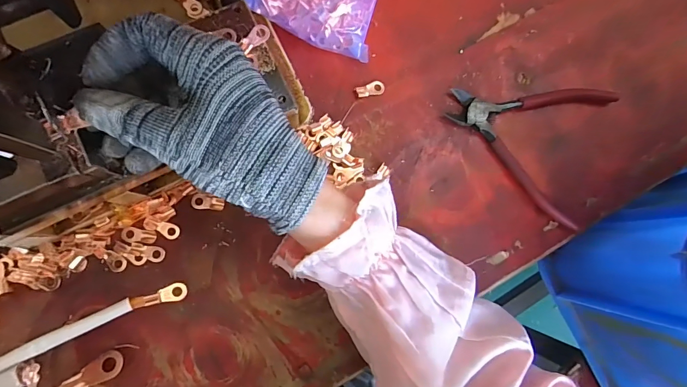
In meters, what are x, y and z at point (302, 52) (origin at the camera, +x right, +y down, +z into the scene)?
(-0.034, -0.117, 0.322)

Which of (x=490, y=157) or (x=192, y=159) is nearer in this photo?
(x=192, y=159)

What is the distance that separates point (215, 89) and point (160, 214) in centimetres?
16.3

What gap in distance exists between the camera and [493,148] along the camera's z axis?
326 mm

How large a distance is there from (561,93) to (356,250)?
0.258 meters

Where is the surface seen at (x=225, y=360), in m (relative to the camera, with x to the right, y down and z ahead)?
(-0.089, 0.126, 0.292)

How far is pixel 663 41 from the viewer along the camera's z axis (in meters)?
0.355

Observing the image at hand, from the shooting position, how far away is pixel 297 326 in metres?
0.298

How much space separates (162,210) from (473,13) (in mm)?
311

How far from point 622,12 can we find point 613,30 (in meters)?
0.020

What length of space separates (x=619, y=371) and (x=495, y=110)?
27.2cm

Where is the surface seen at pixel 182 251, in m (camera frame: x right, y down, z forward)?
(-0.124, 0.045, 0.297)

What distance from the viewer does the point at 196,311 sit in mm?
293

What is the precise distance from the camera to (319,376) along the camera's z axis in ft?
0.972

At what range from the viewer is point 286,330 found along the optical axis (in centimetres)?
29.8

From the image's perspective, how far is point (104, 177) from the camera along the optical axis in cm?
22.7

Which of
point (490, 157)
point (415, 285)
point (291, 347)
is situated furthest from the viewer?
point (490, 157)

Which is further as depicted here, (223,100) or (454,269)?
(454,269)

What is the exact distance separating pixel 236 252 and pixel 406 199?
5.63 inches

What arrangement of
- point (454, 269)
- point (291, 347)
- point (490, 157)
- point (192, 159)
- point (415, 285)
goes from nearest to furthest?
point (192, 159), point (415, 285), point (454, 269), point (291, 347), point (490, 157)

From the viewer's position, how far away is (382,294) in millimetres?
210

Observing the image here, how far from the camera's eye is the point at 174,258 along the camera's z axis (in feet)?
0.971

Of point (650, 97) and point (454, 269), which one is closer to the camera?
point (454, 269)
